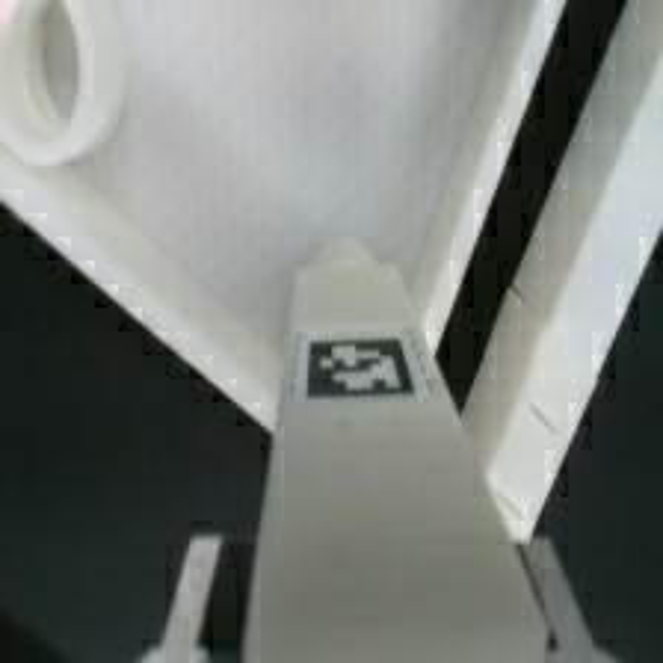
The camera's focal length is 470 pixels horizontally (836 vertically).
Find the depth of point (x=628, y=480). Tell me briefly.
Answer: Estimated at 193 mm.
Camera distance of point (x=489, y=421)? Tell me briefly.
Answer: Estimated at 167 mm.
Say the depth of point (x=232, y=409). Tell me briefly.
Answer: Roughly 184 mm from the viewpoint.
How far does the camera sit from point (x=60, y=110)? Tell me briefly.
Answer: 160 mm, roughly.
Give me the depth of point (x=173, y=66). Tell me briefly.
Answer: Around 160 mm.
